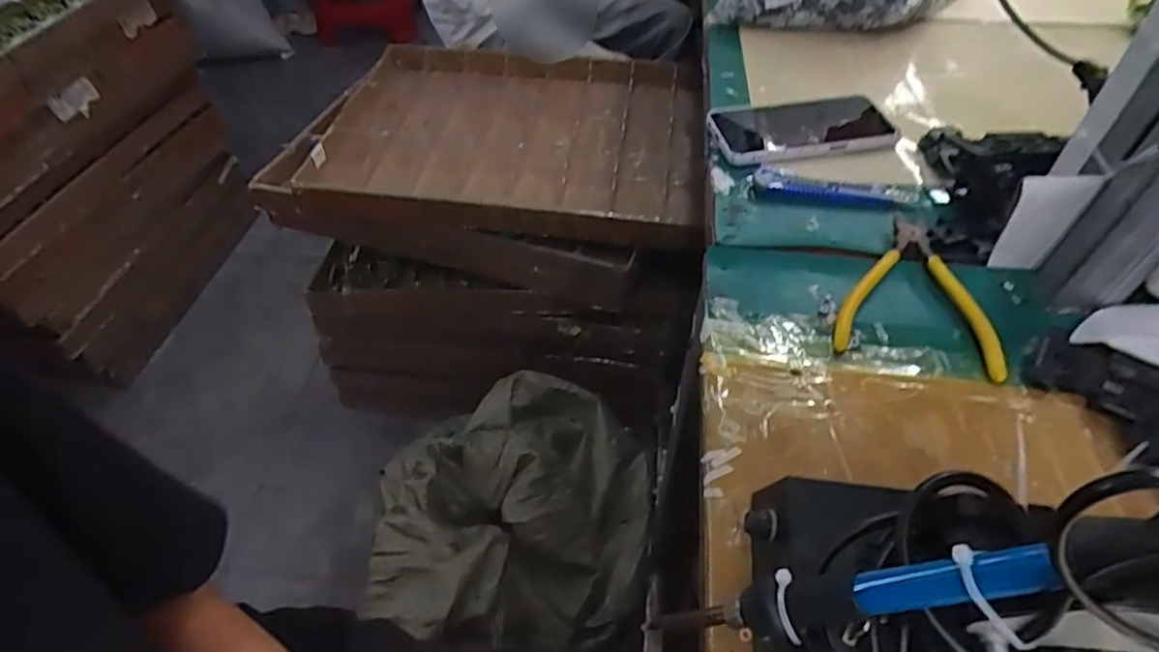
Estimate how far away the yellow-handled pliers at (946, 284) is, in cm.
43.7
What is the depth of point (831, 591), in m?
0.235
